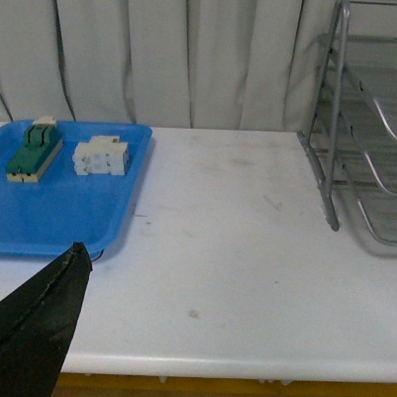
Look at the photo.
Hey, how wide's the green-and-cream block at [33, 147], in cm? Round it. 5
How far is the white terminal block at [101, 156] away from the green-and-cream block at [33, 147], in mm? 112
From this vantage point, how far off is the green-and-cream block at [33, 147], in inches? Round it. 24
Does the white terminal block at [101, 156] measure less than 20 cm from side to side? yes
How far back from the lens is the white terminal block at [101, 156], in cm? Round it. 59
